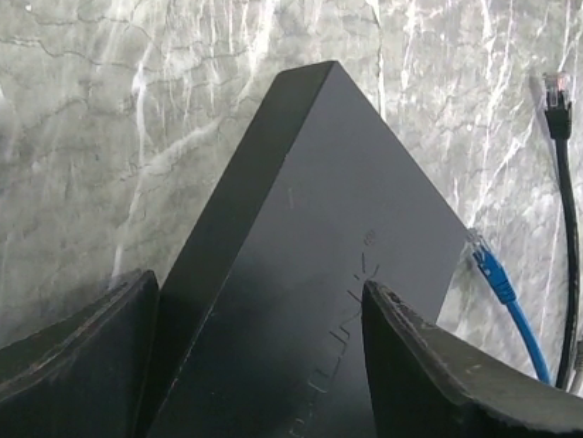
camera-to-point at (569, 271) distance (centimetres): 36.9
sensor-to-point at (297, 363) distance (centimetres): 15.8
the point at (525, 333) to the point at (443, 391) depth separation (centimetres): 21.1
distance between the point at (556, 294) and the point at (569, 271) (centimetres): 2.1
depth at the point at (388, 142) (centimetres): 18.2
the point at (388, 142) → the point at (297, 363) length (centimetres): 7.7
the point at (556, 294) camera distance (centimetres): 35.9
